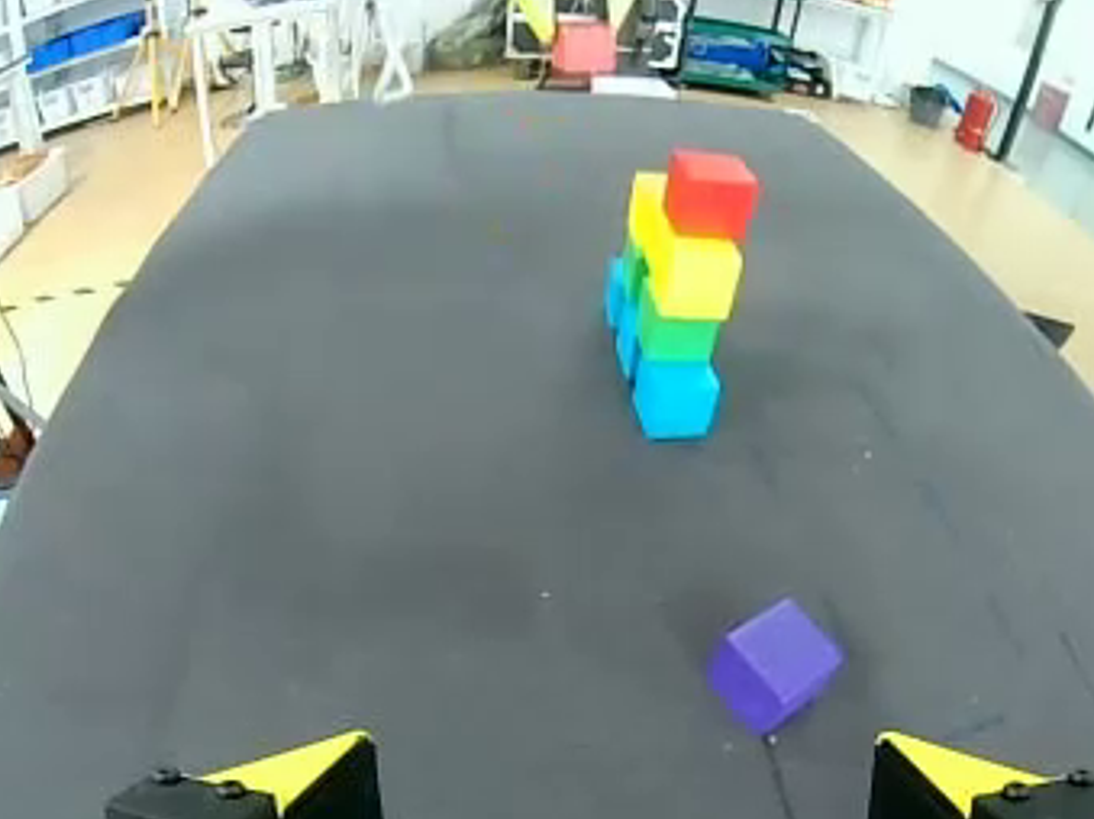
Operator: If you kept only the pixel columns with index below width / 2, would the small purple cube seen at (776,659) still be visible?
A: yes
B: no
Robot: B: no
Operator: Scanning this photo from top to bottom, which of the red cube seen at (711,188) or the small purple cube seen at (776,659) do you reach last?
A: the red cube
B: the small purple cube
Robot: B: the small purple cube
